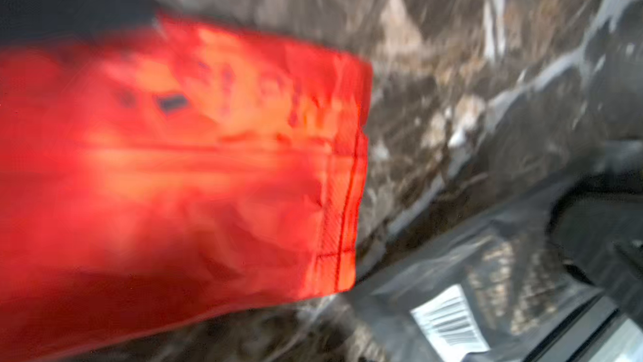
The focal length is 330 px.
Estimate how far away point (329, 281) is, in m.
0.084
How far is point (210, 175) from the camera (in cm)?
6.2
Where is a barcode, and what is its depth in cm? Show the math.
Position in the image: (444, 317)
Endpoints: (429, 342), (472, 316)
Apparent span = √((472 - 429)² + (342 - 316)²) = 50 px
Actual span ≈ 1.8 cm
Distance = focal length · actual span / apparent span = 330 · 1.8 / 50 = 11.9 cm
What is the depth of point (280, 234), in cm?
7.3
